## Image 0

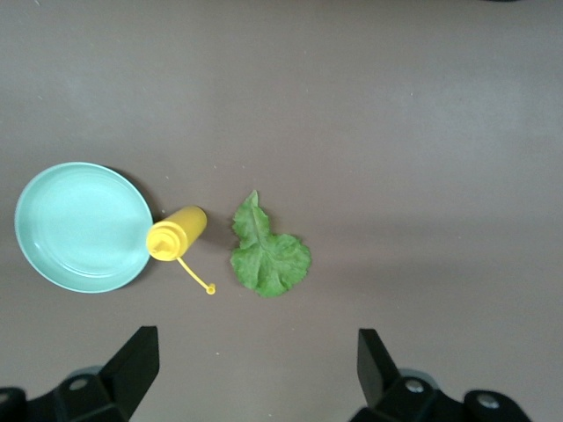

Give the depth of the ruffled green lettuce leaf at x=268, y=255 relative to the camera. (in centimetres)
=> 53.2
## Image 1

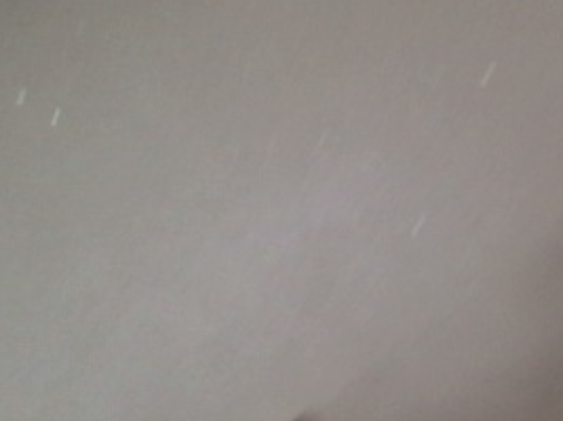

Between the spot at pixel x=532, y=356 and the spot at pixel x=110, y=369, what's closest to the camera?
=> spot at pixel x=532, y=356
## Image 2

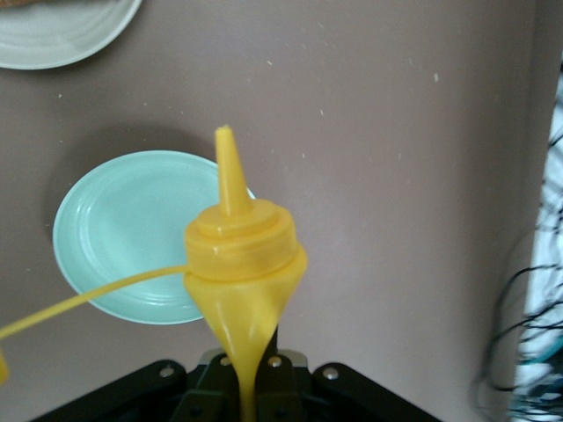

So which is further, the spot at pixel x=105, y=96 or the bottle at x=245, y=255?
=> spot at pixel x=105, y=96
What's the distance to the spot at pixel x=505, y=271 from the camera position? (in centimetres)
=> 51.7
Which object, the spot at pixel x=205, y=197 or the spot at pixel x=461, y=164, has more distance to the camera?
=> spot at pixel x=461, y=164
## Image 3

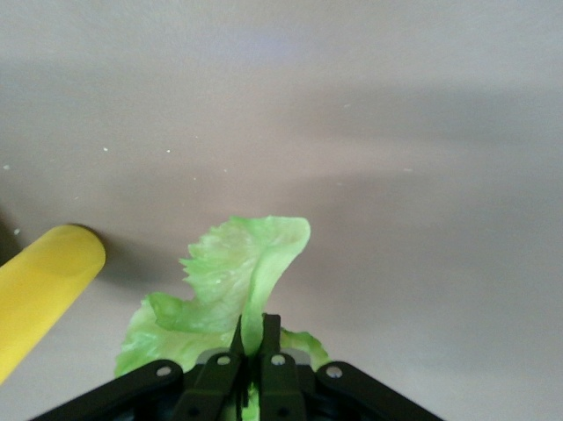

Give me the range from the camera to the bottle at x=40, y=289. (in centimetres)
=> 19.9
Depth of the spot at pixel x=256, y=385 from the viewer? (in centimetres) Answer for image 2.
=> 10.5
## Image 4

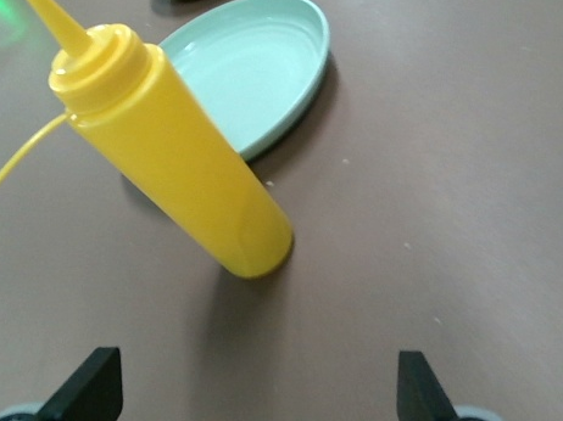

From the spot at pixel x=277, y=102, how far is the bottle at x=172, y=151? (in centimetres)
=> 16.6
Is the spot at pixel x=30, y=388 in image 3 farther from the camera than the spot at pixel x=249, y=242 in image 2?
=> yes
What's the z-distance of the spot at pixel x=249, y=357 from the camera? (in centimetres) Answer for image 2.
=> 11.3
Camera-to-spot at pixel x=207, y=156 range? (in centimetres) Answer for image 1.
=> 37.7
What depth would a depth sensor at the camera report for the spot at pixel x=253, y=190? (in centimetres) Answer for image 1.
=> 37.0
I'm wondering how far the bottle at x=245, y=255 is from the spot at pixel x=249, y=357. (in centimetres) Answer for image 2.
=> 3.4
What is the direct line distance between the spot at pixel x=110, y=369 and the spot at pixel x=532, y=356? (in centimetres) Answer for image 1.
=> 19.5
